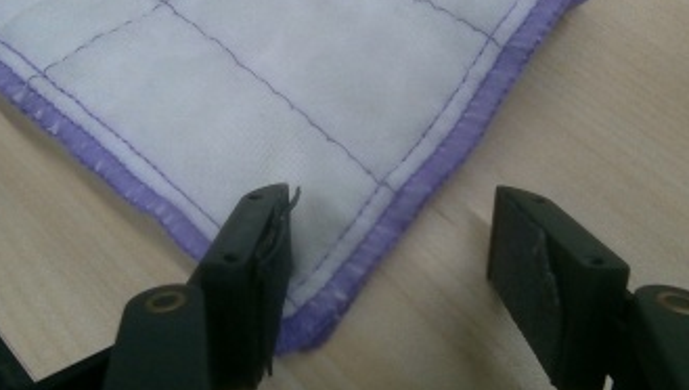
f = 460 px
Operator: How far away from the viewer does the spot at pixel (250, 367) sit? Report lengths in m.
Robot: The camera is 0.074 metres from the spot at pixel (250, 367).
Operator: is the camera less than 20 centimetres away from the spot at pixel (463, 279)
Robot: Yes
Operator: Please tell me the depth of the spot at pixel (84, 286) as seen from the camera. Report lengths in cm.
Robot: The camera is 12.0 centimetres from the spot at pixel (84, 286).
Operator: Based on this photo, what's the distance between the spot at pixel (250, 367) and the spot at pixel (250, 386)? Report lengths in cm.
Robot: Around 0.3 centimetres, point to point.
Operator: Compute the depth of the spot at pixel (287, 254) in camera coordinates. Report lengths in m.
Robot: 0.095 metres from the camera.
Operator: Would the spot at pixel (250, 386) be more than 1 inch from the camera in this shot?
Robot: Yes
